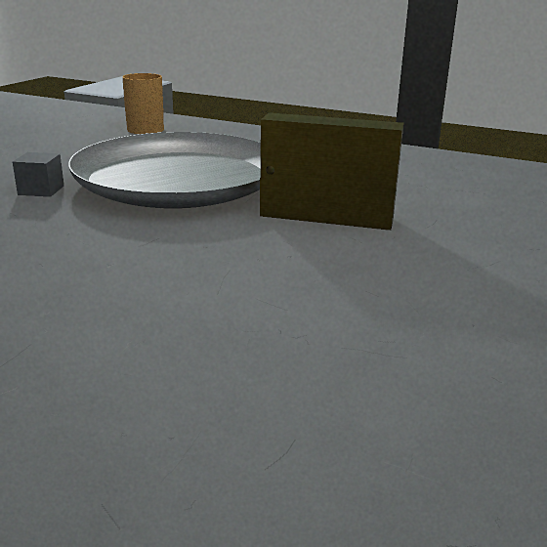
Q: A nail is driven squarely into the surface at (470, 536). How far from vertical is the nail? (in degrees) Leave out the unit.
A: 0
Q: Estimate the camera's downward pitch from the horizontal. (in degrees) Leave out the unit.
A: 26
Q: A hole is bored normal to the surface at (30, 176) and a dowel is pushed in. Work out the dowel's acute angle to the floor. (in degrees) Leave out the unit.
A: 0
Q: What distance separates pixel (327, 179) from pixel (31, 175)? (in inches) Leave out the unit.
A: 11.7
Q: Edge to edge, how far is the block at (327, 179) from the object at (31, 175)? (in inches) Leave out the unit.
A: 8.5
